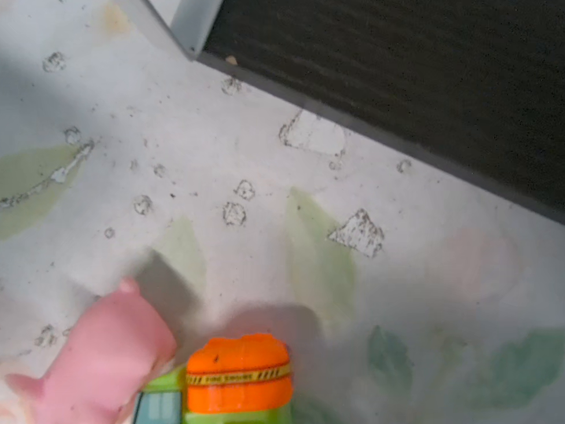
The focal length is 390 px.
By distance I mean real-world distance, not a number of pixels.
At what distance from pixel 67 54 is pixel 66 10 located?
1.4 cm

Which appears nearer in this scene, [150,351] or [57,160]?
[150,351]

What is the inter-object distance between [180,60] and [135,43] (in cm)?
1.7

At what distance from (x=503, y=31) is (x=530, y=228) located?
56mm

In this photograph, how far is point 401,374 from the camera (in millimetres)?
120

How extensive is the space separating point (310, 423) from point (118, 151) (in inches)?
4.17

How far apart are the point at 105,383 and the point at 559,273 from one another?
0.447 ft

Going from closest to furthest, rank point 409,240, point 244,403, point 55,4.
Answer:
point 244,403
point 409,240
point 55,4

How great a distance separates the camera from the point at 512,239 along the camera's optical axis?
0.392ft

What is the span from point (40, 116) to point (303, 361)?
4.71 inches

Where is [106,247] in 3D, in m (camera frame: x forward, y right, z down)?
(0.135, -0.059, 0.012)

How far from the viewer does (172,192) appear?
0.13 m

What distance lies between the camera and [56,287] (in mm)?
136

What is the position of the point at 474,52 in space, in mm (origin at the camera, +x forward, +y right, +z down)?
(116, 58, -44)

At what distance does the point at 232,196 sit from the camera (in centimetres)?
13.1

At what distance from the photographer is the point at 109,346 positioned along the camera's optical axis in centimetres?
10.5

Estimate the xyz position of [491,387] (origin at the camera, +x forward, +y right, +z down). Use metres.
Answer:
(0.116, 0.065, 0.051)

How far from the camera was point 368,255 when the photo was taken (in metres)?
0.12

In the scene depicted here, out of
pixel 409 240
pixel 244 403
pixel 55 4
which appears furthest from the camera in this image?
pixel 55 4

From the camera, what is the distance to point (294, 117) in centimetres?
13.1

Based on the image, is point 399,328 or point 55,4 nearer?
point 399,328

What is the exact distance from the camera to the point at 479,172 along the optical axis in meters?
0.11
